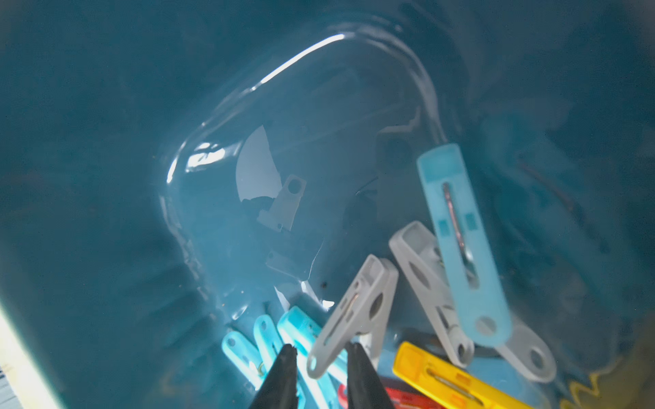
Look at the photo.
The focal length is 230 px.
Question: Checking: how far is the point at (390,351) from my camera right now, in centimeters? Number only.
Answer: 10.6

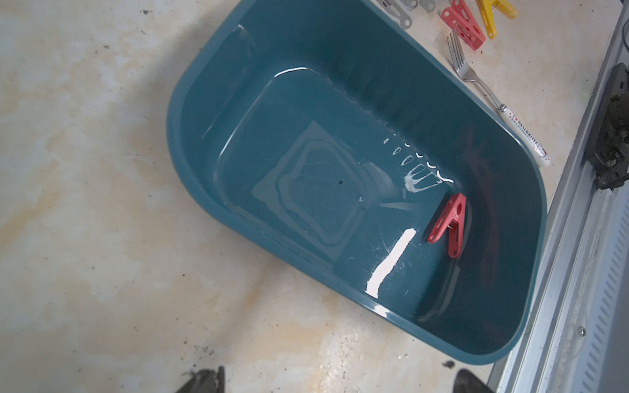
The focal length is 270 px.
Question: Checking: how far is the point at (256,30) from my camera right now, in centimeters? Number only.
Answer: 16.7

